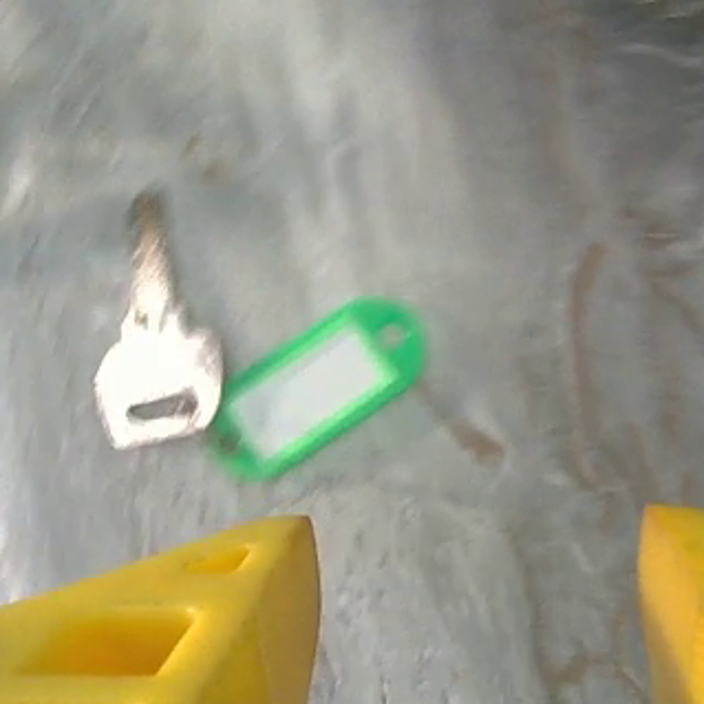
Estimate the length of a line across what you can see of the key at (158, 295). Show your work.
True size ≈ 5.2 cm
Edges: (158, 197), (158, 442)
Size in the image = 442 - 197 = 245 px
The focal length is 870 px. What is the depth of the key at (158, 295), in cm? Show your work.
Distance = focal length × true size / size in the image = 870 × 5.2 / 245 = 18.5 cm
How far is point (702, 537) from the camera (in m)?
0.082
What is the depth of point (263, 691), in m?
0.072
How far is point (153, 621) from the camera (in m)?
0.072
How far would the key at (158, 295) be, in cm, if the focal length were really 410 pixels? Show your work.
Distance = focal length × true size / size in the image = 410 × 5.2 / 245 = 8.7 cm
